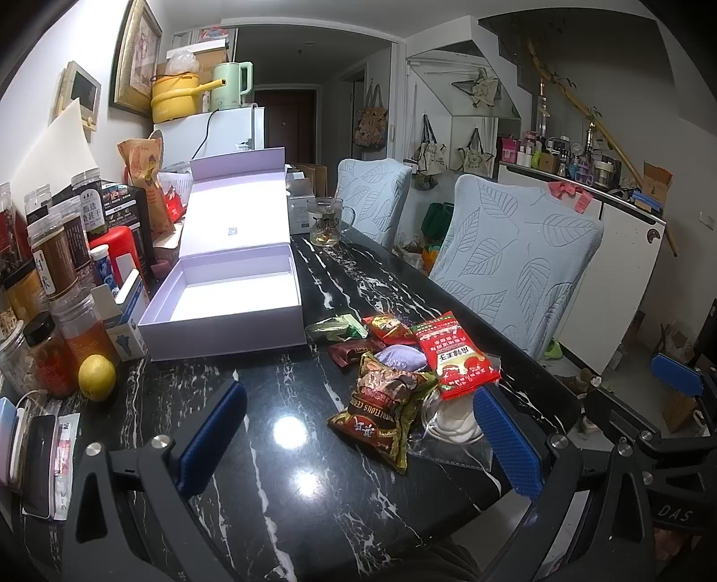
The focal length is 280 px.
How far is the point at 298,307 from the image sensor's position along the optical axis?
31.6cm

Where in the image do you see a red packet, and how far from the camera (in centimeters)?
(455, 354), 25.9 centimeters

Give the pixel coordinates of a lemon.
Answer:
(96,377)

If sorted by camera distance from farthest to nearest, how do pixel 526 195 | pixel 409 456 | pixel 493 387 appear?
pixel 526 195
pixel 409 456
pixel 493 387

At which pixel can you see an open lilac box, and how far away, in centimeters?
(228, 300), 41.7 centimeters

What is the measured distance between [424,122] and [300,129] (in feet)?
7.36

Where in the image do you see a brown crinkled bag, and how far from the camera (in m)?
(386,414), 0.209 m

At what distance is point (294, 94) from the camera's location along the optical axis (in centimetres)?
300.5

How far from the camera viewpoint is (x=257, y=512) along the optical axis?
0.16 metres

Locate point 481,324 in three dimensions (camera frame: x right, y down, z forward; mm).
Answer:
(190, 33, 389)

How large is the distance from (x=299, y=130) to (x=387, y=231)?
3.48 meters

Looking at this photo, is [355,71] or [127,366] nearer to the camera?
[127,366]

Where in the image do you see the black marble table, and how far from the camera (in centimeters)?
[277, 448], 21.5 centimeters

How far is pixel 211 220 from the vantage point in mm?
477

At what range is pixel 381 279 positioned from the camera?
507 millimetres

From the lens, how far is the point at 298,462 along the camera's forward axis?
205 mm

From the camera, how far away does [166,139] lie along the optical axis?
796 mm

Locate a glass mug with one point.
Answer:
(326, 222)

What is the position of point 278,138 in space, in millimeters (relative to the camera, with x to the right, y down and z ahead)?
(-1112, -2339, 3285)

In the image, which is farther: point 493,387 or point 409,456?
point 409,456

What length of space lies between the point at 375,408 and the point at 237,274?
0.39 m

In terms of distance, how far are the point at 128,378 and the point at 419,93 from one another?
246.2 centimetres

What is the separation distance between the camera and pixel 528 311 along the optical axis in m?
0.53
